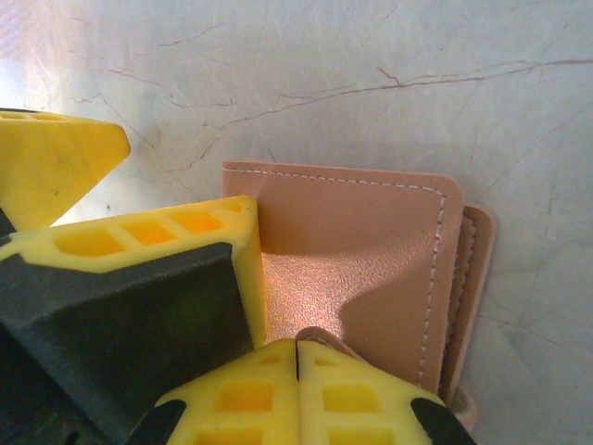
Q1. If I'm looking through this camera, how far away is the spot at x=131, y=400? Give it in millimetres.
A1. 64 mm.

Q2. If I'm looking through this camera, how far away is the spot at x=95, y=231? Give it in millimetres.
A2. 71 mm.

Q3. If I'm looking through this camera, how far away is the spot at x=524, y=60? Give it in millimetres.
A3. 69 mm.

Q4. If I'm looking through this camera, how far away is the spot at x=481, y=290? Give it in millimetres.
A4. 78 mm.

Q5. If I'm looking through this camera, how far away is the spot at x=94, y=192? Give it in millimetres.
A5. 210 mm.

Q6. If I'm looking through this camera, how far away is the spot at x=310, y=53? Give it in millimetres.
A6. 101 mm.

